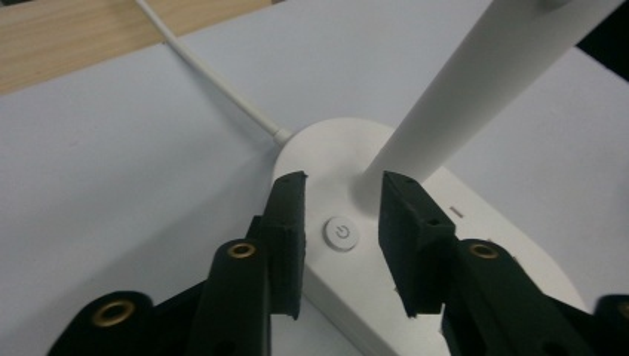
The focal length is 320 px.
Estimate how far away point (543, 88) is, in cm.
31.6
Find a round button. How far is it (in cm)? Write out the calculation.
Location: (338, 230)
Endpoints: (324, 234), (358, 234)
Size in the image = 358 - 324 = 34 px
Physical size ~ 1.6 cm
Depth = focal length * physical size / size in the image = 320 * 1.6 / 34 = 15.1 cm
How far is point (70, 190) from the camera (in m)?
0.154
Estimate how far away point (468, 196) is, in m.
0.176
